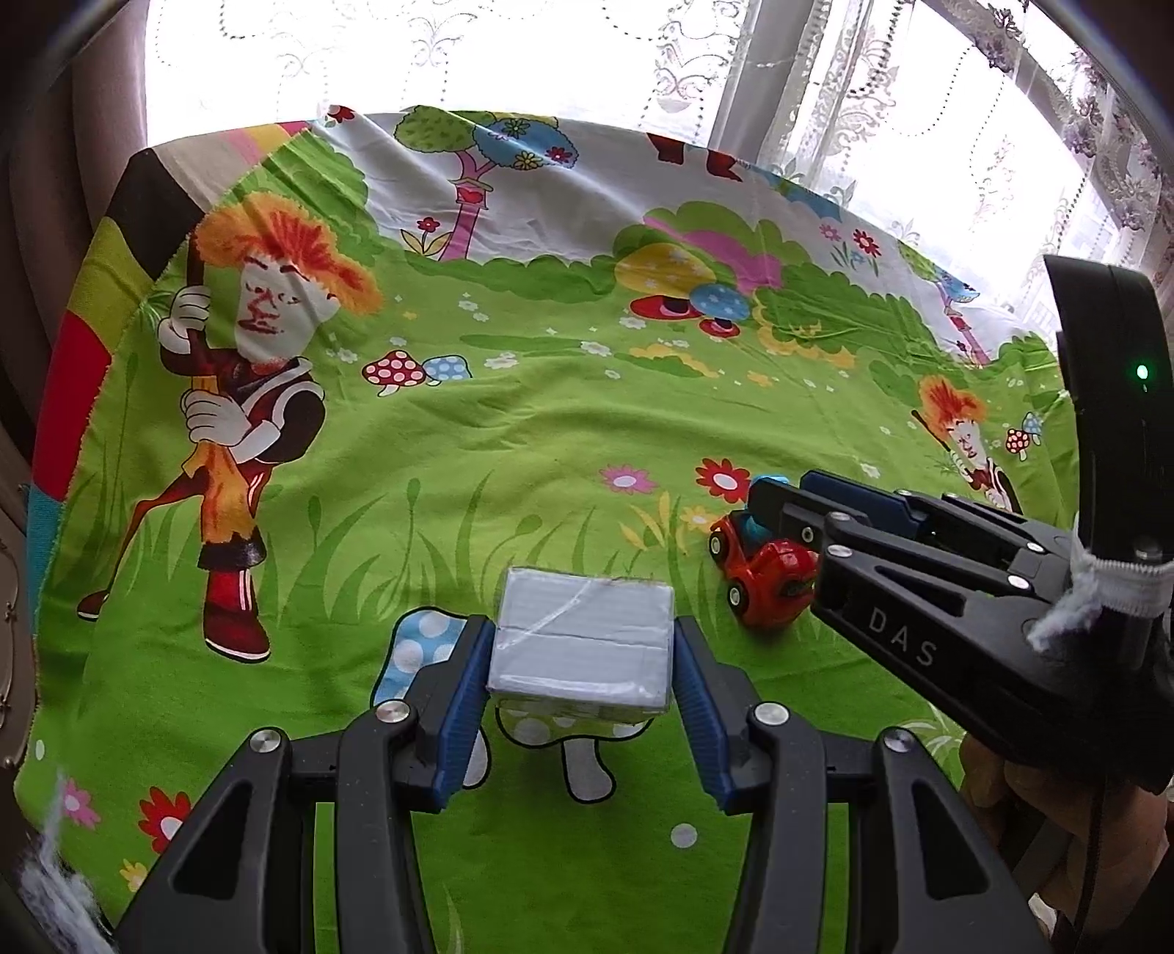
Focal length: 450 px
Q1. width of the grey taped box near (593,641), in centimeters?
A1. Just about 4 centimeters.

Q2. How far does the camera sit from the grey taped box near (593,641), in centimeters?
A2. Estimated at 11 centimeters.

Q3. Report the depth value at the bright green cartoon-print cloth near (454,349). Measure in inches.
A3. The depth is 10 inches.

